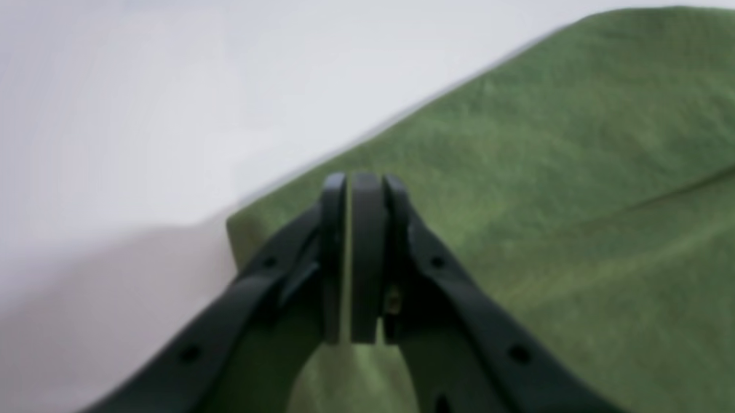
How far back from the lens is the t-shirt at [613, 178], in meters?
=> 0.18 meters
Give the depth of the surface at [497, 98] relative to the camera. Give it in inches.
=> 7 inches
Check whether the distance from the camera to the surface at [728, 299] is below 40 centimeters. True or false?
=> true
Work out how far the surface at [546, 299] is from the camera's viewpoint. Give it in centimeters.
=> 16 centimeters
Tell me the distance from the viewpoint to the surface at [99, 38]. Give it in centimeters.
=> 19 centimeters
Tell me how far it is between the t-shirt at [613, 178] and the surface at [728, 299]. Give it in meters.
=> 0.07 meters
